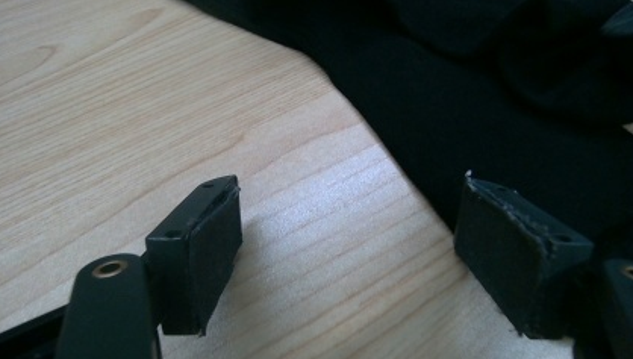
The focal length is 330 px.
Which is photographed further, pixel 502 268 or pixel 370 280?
pixel 370 280

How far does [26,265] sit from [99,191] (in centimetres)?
2.9

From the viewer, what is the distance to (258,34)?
0.506 ft

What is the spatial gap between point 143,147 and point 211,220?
68 mm

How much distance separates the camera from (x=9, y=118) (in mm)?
130

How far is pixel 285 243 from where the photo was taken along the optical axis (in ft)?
0.343

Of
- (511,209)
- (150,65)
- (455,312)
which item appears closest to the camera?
(511,209)

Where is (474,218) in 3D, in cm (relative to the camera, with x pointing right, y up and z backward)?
(4.0, -1.0, -8.3)

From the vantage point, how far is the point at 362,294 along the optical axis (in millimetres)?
97

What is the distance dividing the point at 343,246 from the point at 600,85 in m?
0.110

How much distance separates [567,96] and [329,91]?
87 mm

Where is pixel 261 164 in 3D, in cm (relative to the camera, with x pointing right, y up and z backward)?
(-2.0, 0.5, -11.9)

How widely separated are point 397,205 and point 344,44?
74mm

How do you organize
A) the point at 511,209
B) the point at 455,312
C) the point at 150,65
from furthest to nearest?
the point at 150,65
the point at 455,312
the point at 511,209

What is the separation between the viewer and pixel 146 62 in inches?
5.72

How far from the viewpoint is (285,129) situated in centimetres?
12.7

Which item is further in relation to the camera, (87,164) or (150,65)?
(150,65)

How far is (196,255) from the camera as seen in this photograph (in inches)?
2.59

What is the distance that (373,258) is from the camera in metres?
0.102

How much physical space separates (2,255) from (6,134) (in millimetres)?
52

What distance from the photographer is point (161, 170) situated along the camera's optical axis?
11.8 centimetres

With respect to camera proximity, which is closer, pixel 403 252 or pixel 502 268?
pixel 502 268

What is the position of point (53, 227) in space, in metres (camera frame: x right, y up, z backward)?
(-0.086, -0.016, -0.107)
